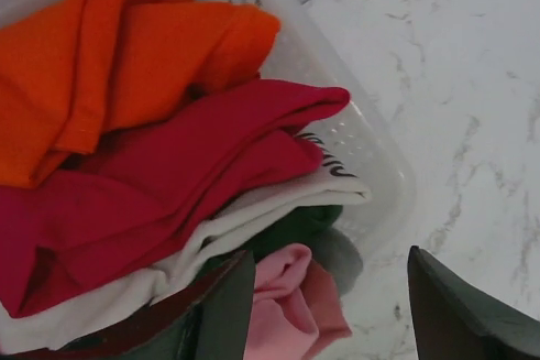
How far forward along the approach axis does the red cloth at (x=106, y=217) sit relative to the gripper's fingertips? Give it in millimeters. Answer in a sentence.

Along the tool axis, the red cloth at (x=106, y=217) sits beyond the tool tip by 55 millimeters.

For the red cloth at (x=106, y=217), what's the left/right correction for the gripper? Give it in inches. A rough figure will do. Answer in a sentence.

The lateral shift required before the jaws line up with the red cloth at (x=106, y=217) is 5 inches to the left.

